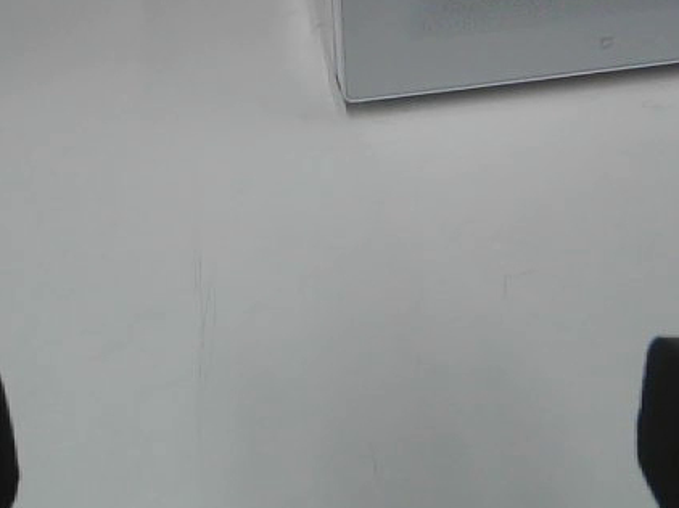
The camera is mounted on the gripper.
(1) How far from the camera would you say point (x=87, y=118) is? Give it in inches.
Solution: The camera is 21.4 inches from point (x=87, y=118).
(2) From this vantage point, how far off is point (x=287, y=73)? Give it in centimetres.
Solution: Roughly 55.8 centimetres from the viewpoint.
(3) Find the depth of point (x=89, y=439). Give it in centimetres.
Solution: The depth is 39.4 centimetres.
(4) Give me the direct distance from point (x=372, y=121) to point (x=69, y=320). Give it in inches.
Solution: Looks like 8.9 inches.
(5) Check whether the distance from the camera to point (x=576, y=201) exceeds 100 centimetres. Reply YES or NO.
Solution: NO
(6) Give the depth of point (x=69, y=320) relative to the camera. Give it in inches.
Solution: It's 17.2 inches away.
